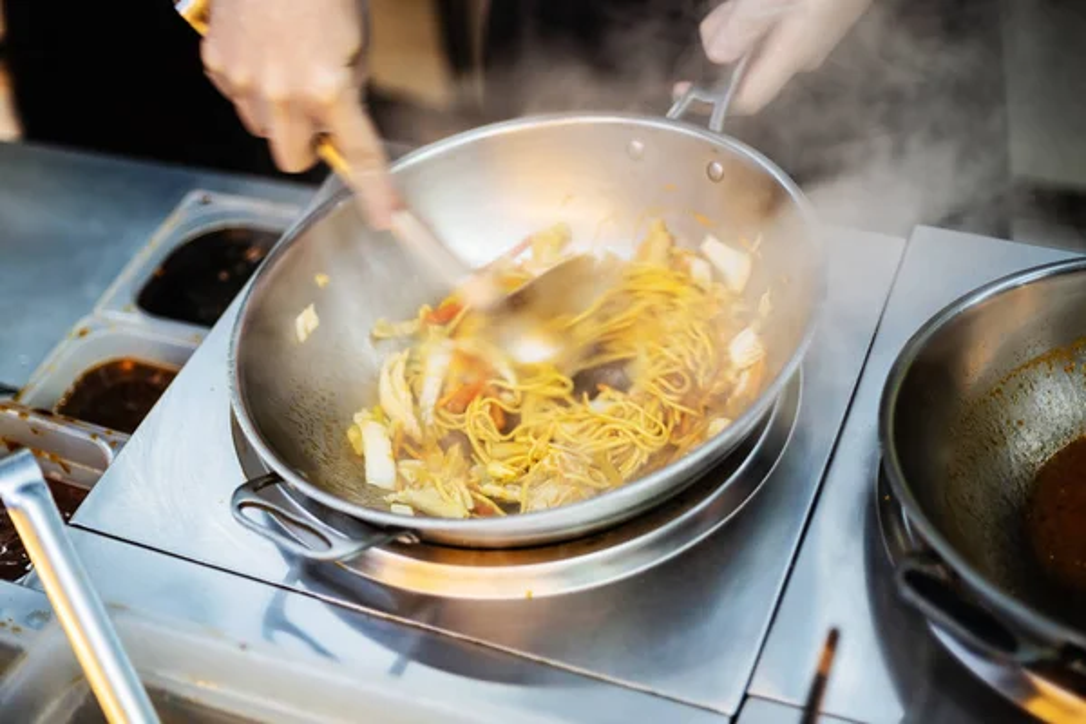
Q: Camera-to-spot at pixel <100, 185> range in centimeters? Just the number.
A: 122.0
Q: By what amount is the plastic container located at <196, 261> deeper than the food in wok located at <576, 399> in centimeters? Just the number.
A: 18.4
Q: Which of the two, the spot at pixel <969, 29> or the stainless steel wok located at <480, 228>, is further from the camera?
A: spot at pixel <969, 29>
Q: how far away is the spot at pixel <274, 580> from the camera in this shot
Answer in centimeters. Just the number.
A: 86.8
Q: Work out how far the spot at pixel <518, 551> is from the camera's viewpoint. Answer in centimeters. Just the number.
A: 84.7
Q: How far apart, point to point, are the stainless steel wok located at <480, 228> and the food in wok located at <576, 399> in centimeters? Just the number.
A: 14.2
